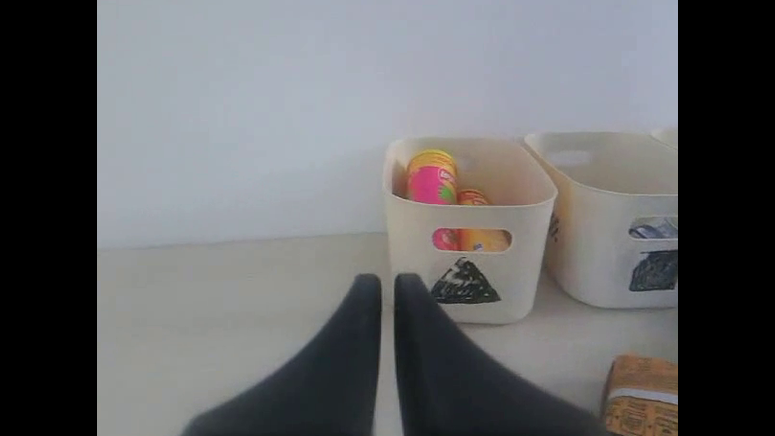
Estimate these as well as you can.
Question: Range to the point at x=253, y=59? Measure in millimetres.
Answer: 590

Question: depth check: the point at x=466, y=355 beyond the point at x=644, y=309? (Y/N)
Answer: N

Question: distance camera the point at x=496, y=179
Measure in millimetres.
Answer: 658

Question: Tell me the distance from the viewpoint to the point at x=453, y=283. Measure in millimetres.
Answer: 487

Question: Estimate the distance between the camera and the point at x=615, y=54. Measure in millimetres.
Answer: 637

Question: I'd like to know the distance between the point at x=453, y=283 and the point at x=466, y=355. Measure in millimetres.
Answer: 416

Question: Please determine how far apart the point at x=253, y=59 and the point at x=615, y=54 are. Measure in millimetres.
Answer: 481

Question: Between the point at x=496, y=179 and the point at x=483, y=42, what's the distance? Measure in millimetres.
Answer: 184

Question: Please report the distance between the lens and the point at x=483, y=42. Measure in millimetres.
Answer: 610

